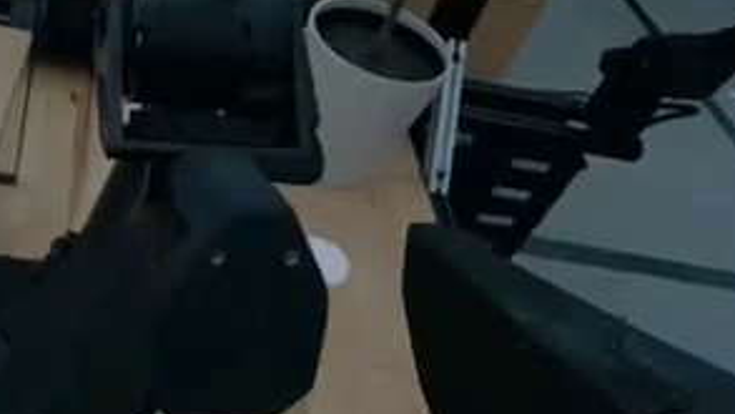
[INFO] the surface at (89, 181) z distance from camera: 66.1 centimetres.
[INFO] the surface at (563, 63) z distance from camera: 302.9 centimetres.
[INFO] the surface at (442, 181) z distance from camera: 82.1 centimetres.
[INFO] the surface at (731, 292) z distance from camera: 240.3 centimetres.
